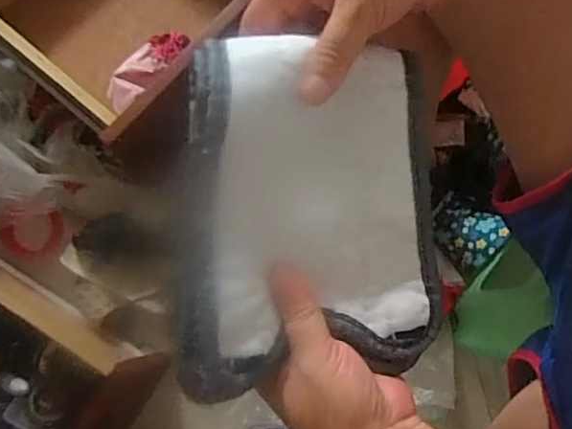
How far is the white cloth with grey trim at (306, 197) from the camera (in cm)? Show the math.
Opposite edges: (232, 35), (232, 400)
Real span ≈ 19.4 cm
Span in pixels = 400 − 35 = 365 px
Focal length ≈ 590 px
Distance from the camera = focal length × real span ÷ span in pixels = 590 × 19.4 ÷ 365 = 31.4 cm
